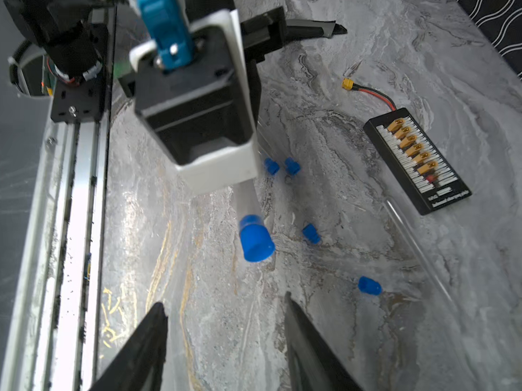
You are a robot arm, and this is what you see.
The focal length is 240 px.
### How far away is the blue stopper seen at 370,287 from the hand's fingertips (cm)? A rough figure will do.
25

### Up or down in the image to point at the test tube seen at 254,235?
up

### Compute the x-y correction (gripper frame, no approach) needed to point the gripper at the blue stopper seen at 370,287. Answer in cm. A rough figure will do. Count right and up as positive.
[16, -14]

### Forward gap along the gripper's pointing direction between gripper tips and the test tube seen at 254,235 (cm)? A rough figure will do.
3

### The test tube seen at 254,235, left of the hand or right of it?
right

